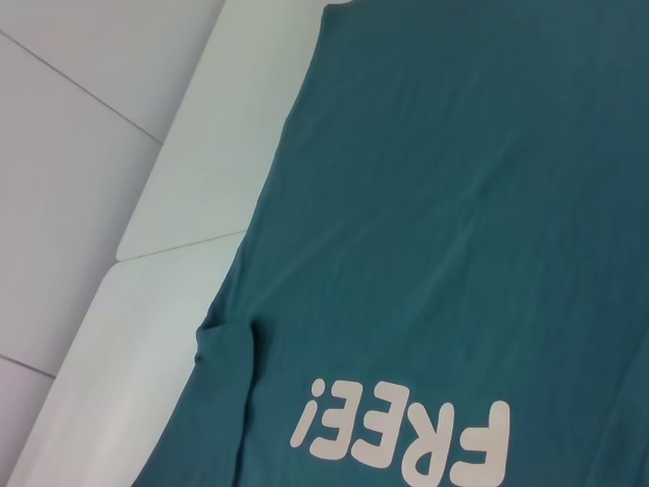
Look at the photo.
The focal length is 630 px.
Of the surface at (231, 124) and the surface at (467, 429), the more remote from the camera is the surface at (231, 124).
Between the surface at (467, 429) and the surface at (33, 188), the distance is 73.1 cm.
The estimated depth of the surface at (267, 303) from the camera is 56.8 cm.
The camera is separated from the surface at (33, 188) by 88.1 cm.
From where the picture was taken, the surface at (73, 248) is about 91.7 cm away.
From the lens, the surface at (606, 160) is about 38.7 cm away.
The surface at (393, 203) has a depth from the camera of 51.2 cm.
